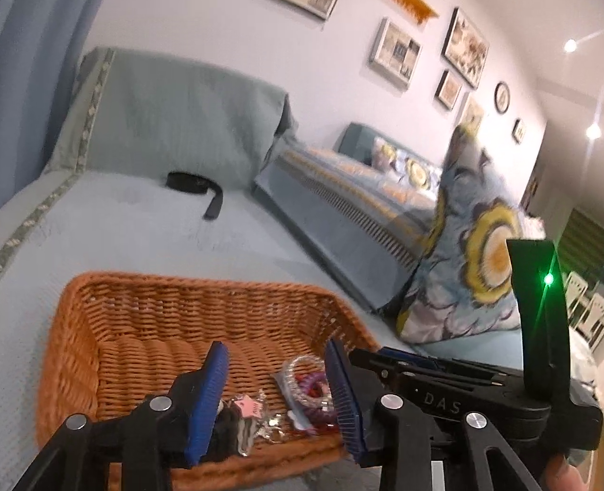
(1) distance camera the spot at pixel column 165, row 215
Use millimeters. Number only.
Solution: 579
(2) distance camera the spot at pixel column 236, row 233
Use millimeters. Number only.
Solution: 623
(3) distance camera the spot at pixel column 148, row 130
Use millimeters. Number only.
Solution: 819
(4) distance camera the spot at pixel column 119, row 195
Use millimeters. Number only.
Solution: 611
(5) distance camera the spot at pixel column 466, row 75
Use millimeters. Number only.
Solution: 1511
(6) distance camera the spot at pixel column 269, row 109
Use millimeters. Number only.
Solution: 1036
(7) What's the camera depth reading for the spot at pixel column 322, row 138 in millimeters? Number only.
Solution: 1356
